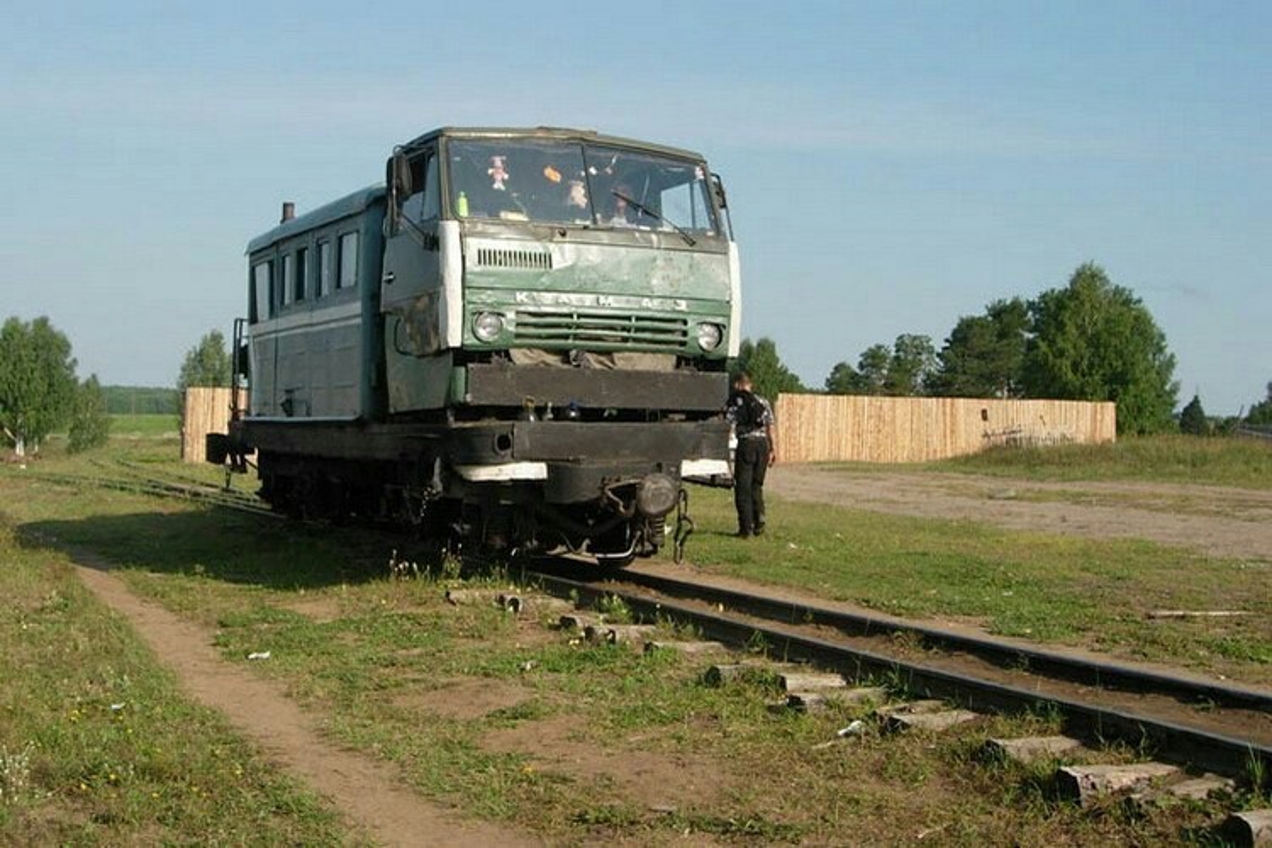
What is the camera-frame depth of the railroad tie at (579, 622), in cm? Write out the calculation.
Edges: (558, 618), (600, 624)
Real span across the view ≈ 29.8 cm
Span in pixels = √((600 − 558)² + (624 − 618)²) = 42 px
Focal length ≈ 1460 px
Distance = focal length × real span ÷ span in pixels = 1460 × 29.8 ÷ 42 = 1035.9 cm
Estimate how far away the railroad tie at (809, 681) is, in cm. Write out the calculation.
Edges: (781, 683), (845, 681)
Real span across the view ≈ 35.4 cm
Span in pixels = √((845 − 781)² + (683 − 681)²) = 64 px
Distance = focal length × real span ÷ span in pixels = 1460 × 35.4 ÷ 64 = 807.6 cm
